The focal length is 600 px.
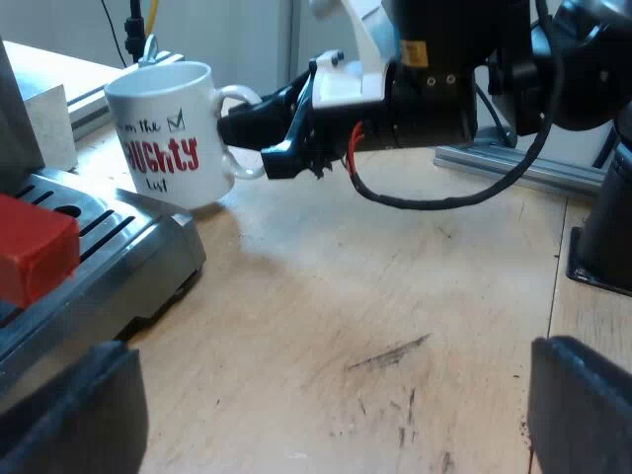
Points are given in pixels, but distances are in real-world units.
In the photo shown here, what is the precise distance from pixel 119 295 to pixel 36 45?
136.0 cm

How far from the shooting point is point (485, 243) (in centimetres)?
50.8

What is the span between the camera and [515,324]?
1.402 feet

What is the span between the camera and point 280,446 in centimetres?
32.9

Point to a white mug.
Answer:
[168, 133]

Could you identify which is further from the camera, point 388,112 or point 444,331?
point 444,331

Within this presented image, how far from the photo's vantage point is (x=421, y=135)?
38.8cm

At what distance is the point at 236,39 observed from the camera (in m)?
1.425

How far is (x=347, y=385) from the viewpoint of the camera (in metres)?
0.368

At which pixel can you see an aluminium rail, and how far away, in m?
(568,176), 0.581 m

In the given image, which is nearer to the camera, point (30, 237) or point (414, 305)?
point (30, 237)

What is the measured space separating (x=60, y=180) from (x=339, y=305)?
217mm

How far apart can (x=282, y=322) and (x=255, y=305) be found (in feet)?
0.082

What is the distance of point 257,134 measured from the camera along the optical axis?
440 mm

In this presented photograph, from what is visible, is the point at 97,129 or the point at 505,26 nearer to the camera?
the point at 505,26

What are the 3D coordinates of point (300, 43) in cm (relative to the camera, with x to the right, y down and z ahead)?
(-5.5, -48.9, 141.4)

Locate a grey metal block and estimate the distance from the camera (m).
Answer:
(44, 123), 0.492 m

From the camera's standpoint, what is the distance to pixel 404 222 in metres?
0.523

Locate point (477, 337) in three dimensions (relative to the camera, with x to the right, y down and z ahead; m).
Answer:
(0.106, 0.059, 0.413)

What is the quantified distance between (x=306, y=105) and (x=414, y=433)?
8.65 inches
